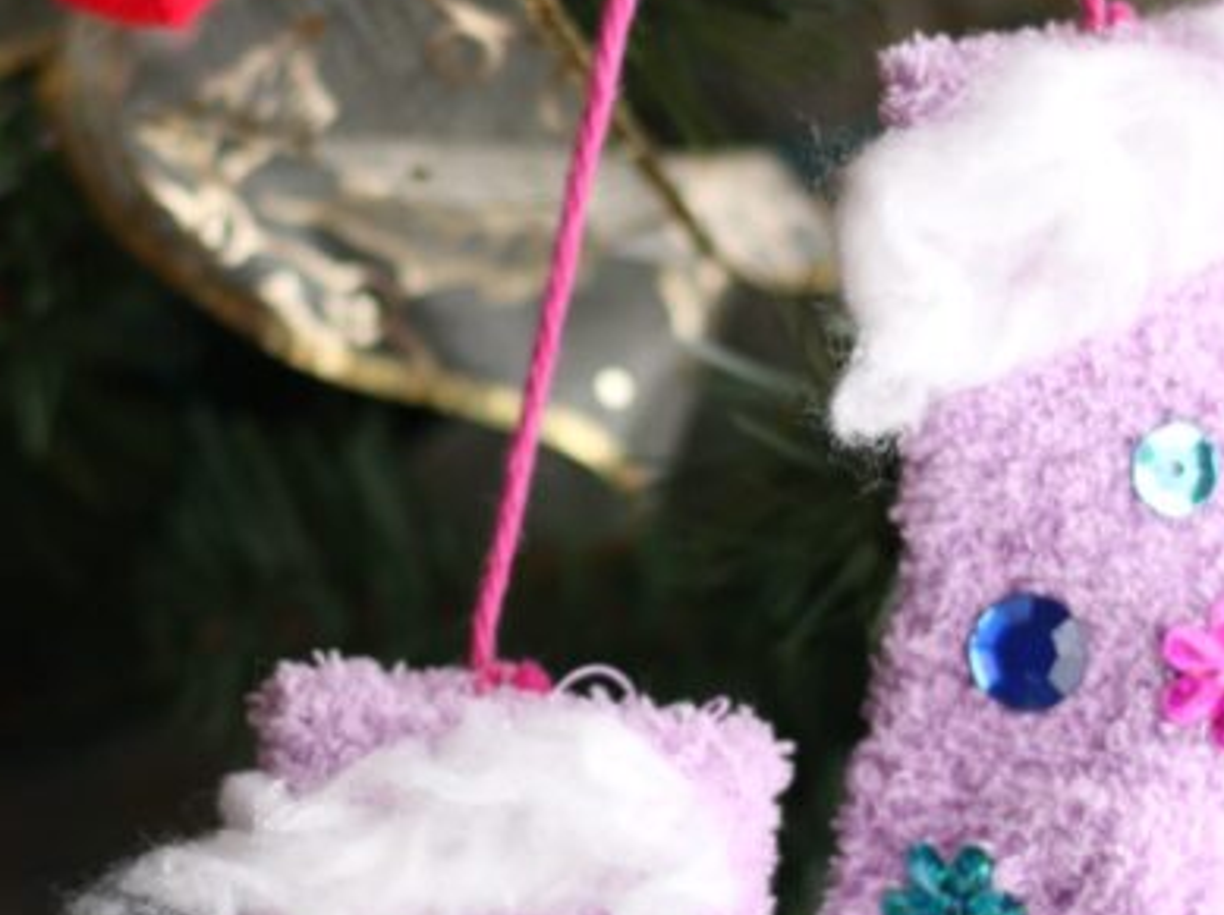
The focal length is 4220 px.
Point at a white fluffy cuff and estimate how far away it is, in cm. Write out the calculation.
Position in the image: (445, 841)
Endpoints: (73, 910), (703, 809)
Size in the image = √((703 - 73)² + (910 - 809)²) = 638 px
True size ≈ 4.9 cm
Distance from the camera = focal length × true size / size in the image = 4220 × 4.9 / 638 = 32.4 cm
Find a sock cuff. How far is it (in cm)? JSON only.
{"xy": [1090, 183], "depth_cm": 33.7}
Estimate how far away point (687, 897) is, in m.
0.323
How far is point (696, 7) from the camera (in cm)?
40.1
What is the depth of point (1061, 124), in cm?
33.8
